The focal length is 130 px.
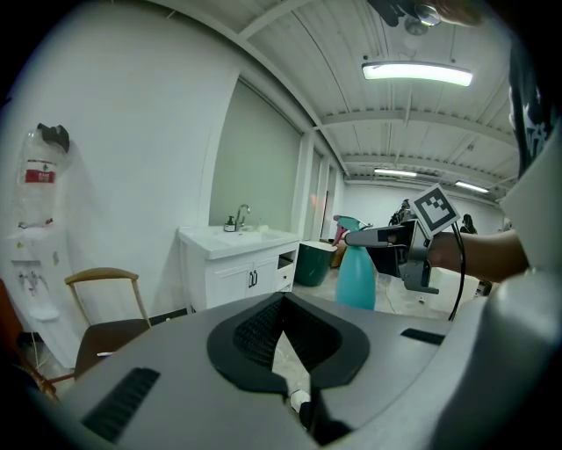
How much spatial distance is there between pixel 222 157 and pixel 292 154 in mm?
1407

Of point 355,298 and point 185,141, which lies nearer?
point 355,298

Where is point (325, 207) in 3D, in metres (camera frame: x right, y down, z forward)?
(1.383, -0.529, 4.038)

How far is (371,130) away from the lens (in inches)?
87.04

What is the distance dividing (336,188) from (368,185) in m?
1.71

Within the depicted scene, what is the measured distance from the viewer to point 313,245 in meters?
1.83

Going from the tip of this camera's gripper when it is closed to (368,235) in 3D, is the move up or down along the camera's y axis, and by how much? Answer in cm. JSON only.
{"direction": "up", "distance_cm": 3.6}

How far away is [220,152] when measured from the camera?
3.799 feet

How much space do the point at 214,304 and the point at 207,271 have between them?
233mm

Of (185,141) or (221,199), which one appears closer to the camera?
(185,141)

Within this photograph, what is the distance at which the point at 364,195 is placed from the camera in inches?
181.52

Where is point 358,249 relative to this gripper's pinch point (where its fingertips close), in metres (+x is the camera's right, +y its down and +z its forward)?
(0.130, -0.010, 0.105)

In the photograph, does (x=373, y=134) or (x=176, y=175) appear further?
(x=373, y=134)

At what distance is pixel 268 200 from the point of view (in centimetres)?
186.5

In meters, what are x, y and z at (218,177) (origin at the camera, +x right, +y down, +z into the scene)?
(-0.624, -0.461, 1.196)

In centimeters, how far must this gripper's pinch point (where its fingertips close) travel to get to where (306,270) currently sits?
186.0

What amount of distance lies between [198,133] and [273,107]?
1.40 meters

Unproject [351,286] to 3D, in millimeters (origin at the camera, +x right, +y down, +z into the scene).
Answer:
(119, 106, 197)

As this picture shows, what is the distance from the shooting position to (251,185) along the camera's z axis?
5.141 feet

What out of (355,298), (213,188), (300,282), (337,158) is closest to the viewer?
(355,298)

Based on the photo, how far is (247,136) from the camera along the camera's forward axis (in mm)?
1365

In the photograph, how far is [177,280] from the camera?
0.86m

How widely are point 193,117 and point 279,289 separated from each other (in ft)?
5.52

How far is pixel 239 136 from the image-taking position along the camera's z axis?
4.203 ft

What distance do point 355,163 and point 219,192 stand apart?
424.3 centimetres

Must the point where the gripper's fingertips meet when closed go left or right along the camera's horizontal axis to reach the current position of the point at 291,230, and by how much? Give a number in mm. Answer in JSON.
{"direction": "right", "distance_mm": 190}

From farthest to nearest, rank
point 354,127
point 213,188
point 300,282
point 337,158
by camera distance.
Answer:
point 337,158, point 354,127, point 300,282, point 213,188
